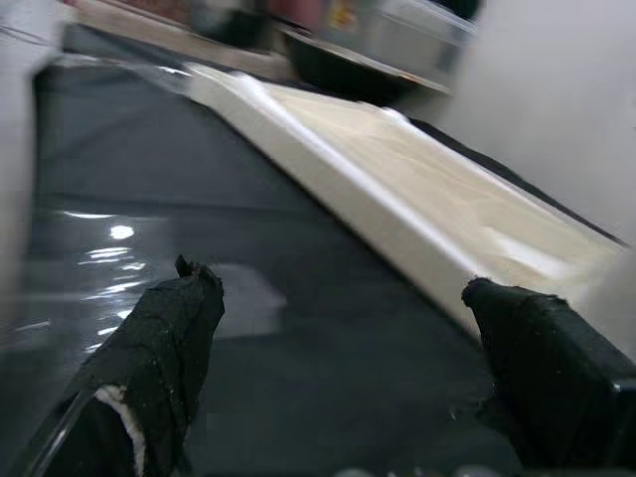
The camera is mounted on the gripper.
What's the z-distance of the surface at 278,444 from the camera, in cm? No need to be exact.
14
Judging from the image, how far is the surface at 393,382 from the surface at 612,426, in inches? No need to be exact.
5
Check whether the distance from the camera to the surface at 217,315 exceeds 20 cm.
no
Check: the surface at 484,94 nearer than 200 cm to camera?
yes
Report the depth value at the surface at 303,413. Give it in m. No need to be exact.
0.16
